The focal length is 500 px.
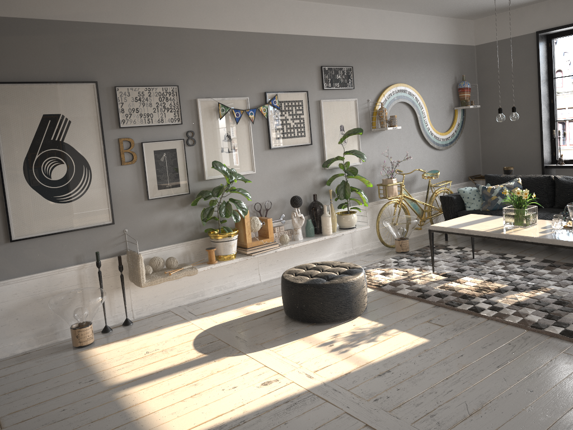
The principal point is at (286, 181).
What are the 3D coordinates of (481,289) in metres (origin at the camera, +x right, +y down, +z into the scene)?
(1.72, 0.95, 4.38)

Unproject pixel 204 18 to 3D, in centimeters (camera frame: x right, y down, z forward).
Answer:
(-80, -158, 483)

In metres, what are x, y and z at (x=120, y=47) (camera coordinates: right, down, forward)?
(-1.46, -1.18, 4.36)

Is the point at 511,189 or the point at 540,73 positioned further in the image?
the point at 540,73

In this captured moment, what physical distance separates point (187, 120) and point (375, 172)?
2.63 metres

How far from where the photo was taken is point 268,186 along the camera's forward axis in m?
5.32

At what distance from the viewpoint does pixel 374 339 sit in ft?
11.8

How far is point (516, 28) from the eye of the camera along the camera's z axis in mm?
6963

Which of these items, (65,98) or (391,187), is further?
(391,187)

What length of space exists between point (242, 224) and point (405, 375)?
233 centimetres

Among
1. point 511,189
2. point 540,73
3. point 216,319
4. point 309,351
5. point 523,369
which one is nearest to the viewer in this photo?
point 523,369

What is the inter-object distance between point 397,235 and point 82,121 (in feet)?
12.1

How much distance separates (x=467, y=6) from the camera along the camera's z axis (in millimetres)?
6513

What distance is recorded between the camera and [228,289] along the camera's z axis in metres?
5.04

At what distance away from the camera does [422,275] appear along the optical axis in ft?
16.1

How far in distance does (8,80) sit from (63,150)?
66cm

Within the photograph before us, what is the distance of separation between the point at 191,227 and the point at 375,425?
276cm

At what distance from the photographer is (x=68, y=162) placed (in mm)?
4102

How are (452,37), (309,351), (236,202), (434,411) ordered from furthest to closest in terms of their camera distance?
(452,37) → (236,202) → (309,351) → (434,411)

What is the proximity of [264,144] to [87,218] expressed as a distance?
194 cm

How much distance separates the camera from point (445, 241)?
636 cm

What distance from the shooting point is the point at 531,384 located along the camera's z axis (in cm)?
280

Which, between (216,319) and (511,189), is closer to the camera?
(216,319)
